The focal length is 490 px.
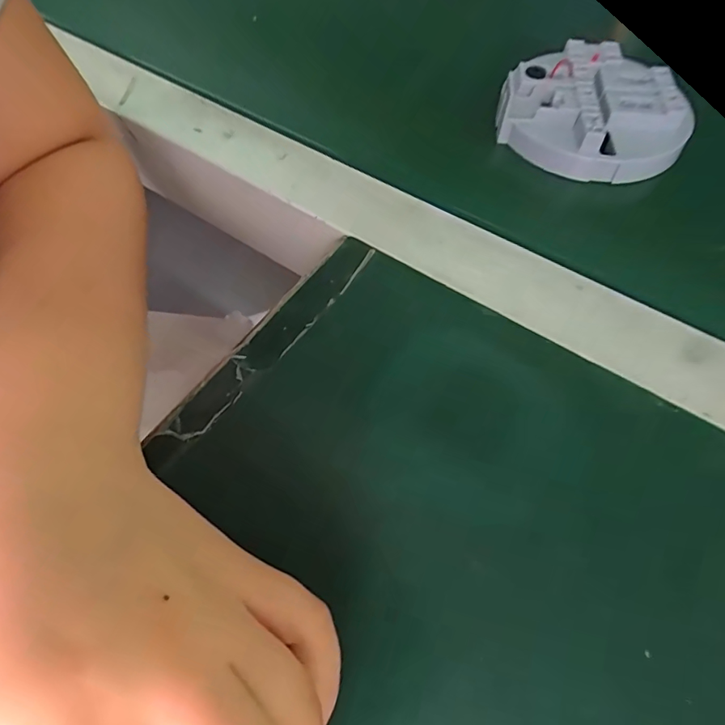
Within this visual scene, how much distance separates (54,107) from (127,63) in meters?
0.101

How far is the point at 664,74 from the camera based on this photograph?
0.844 ft

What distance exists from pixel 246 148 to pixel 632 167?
204 mm

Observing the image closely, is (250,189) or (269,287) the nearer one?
(250,189)

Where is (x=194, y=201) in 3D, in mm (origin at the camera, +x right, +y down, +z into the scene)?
(-106, -101, 307)

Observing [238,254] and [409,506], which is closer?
[409,506]

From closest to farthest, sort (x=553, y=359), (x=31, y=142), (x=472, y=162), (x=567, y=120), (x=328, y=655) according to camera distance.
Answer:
(x=328, y=655) → (x=553, y=359) → (x=31, y=142) → (x=567, y=120) → (x=472, y=162)

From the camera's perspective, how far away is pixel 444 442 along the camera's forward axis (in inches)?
10.10

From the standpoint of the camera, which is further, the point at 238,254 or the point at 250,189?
the point at 238,254

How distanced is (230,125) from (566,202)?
0.202 metres

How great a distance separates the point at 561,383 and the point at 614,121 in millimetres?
151

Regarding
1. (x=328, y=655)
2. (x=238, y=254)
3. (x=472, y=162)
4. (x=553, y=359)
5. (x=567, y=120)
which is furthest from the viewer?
(x=238, y=254)

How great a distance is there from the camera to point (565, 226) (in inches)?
12.81

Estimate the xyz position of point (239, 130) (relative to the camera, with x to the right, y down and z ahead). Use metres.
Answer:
(-0.070, -0.132, 0.276)

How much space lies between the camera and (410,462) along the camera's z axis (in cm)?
27.3

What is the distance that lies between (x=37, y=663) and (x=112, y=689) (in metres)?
0.016

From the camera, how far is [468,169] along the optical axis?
30.6 cm

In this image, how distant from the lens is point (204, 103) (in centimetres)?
29.2

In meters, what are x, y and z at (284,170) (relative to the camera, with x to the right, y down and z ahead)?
(-0.042, -0.103, 0.262)

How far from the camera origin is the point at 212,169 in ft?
0.882

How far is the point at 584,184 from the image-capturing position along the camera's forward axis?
0.258 meters

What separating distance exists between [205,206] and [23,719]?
27.1cm

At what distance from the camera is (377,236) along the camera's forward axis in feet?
0.744
